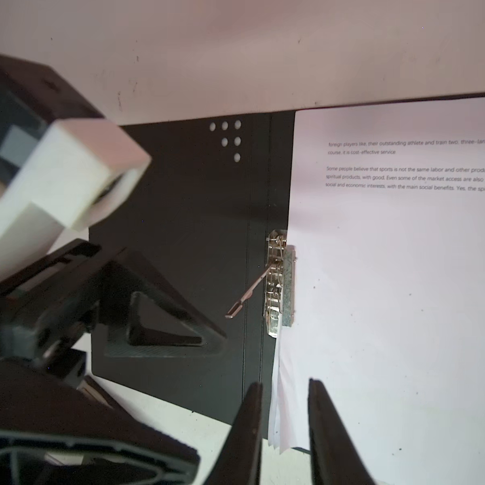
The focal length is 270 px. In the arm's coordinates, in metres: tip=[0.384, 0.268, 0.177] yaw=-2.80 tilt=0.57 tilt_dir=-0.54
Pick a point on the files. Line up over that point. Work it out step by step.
Files: at (433, 273)
Going straight down, the gripper lands at: (347, 294)
Error right in the image ≈ 0.068 m
Error up in the image ≈ 0.020 m
Image right, in the arm's axes = (cos(yaw), sin(yaw)) = (cos(-2.80), sin(-2.80)) = (-0.942, -0.335)
Image up, in the arm's axes = (-sin(yaw), cos(yaw)) = (0.335, -0.942)
Move = error right · image right + error up · image up = 0.068 · (-0.942, -0.335) + 0.020 · (0.335, -0.942) = (-0.057, -0.042) m
New position = tip + move = (0.384, 0.268) + (-0.057, -0.042) = (0.327, 0.226) m
Length of the move = √((-0.057)² + (-0.042)²) = 0.071 m
Lined up already (within 0.02 m)? 0.071 ≥ 0.02, so no
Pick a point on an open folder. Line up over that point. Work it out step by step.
Open folder: at (182, 251)
Going straight down, the gripper lands at: (347, 294)
Error right in the image ≈ -0.181 m
Error up in the image ≈ 0.031 m
Image right, in the arm's axes = (cos(yaw), sin(yaw)) = (cos(-2.80), sin(-2.80)) = (-0.942, -0.335)
Image up, in the arm's axes = (-sin(yaw), cos(yaw)) = (0.335, -0.942)
Move = error right · image right + error up · image up = -0.181 · (-0.942, -0.335) + 0.031 · (0.335, -0.942) = (0.181, 0.031) m
New position = tip + move = (0.384, 0.268) + (0.181, 0.031) = (0.565, 0.299) m
Length of the move = √(0.181² + 0.031²) = 0.184 m
Lined up already (within 0.02 m)? 0.184 ≥ 0.02, so no
